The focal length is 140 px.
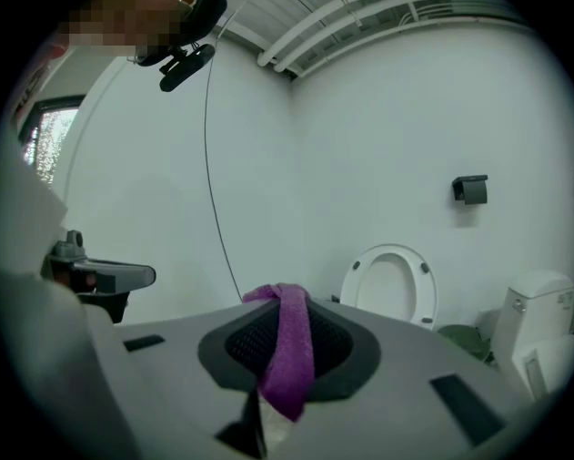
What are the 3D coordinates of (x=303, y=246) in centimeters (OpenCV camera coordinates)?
(13.5, 13.6, 112.4)

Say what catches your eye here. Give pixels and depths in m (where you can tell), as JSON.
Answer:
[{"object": "cloth", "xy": [291, 352]}, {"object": "small dark holder", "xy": [470, 189]}, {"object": "raised seat", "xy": [389, 286], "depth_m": 0.440}]

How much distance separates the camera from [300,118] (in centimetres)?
112.0

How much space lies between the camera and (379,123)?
65.8 centimetres

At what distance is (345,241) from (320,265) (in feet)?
0.898

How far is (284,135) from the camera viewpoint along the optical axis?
3.453 ft

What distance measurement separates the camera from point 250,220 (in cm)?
79.8

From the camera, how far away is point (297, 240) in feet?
3.527

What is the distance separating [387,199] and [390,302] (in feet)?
1.889

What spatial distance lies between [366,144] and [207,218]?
3.447 ft

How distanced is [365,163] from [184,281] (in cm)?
120.5

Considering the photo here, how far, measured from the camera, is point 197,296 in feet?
1.837

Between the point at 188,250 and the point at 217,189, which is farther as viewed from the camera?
the point at 217,189

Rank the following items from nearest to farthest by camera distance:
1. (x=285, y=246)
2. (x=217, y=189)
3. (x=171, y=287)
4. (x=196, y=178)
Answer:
(x=171, y=287) → (x=196, y=178) → (x=217, y=189) → (x=285, y=246)

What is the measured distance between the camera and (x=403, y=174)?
2.012ft

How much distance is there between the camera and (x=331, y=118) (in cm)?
90.2

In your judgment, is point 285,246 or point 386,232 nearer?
point 386,232

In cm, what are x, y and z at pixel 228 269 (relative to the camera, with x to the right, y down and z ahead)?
(-30.8, 20.7, 68.5)
